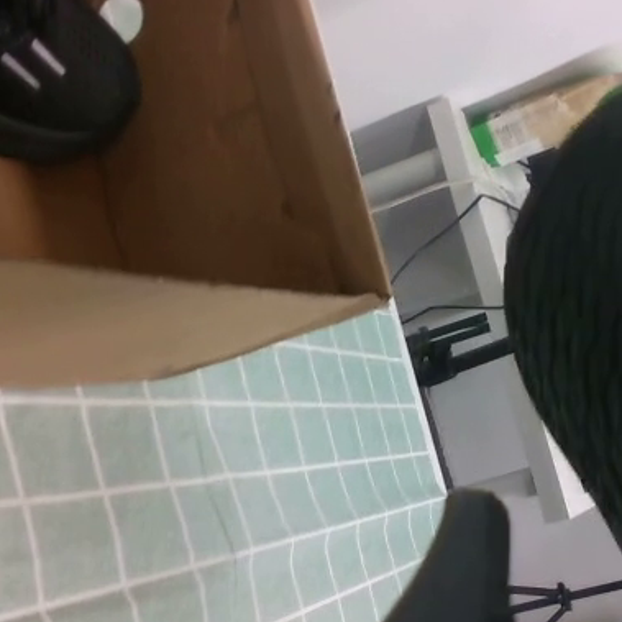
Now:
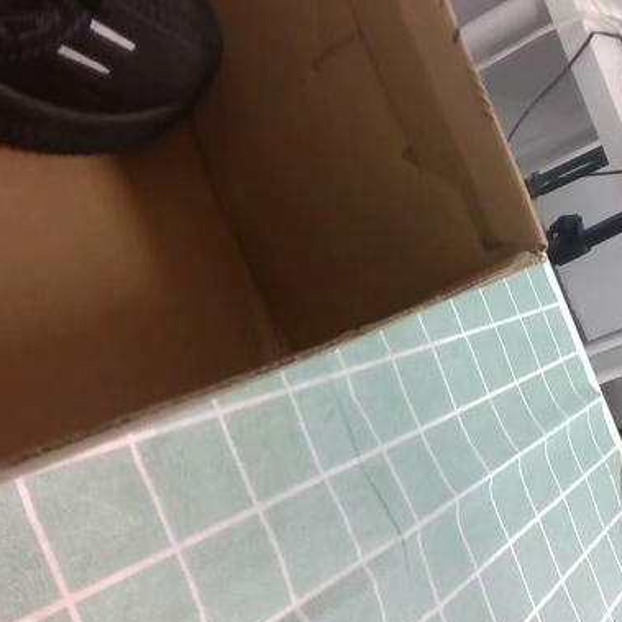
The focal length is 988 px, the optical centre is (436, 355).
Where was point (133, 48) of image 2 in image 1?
[63, 73]
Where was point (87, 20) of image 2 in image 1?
[31, 38]
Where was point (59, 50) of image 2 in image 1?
[3, 56]
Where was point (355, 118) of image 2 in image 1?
[245, 171]
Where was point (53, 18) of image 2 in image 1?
[3, 29]
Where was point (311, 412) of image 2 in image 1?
[167, 428]
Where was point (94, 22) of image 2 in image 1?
[36, 41]
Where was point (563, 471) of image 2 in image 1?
[399, 550]
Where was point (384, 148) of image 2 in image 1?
[267, 199]
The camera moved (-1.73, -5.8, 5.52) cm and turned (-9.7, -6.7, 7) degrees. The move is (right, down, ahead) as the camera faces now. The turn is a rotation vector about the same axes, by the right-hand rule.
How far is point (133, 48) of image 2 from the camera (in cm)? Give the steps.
Same point in image 1: (63, 73)
Lens distortion: small
Without the rotation = (63, 73) rotated by (9.7, 6.7, -7) degrees = (130, -60)
Shift in y = -60 − 48 = -108 px
Pixels from centre = -60 − 355 = -415 px
Depth = (focal length × move down − pixels from centre × move ahead) ÷ shift = (988 × (-5.8) − (-415) × 5.52) ÷ (-108) = (-5730.4 − (-2290.8)) ÷ (-108) = -3439.6 ÷ (-108) = 31.8 cm
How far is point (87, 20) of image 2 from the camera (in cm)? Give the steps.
Same point in image 1: (31, 38)
Lens distortion: small
Without the rotation = (31, 38) rotated by (9.7, 6.7, -7) degrees = (92, -92)
Shift in y = -92 − 20 = -112 px
Pixels from centre = -92 − 355 = -447 px
Depth = (focal length × move down − pixels from centre × move ahead) ÷ shift = (988 × (-5.8) − (-447) × 5.52) ÷ (-112) = (-5730.4 − (-2467.44)) ÷ (-112) = -3262.96 ÷ (-112) = 29.1 cm
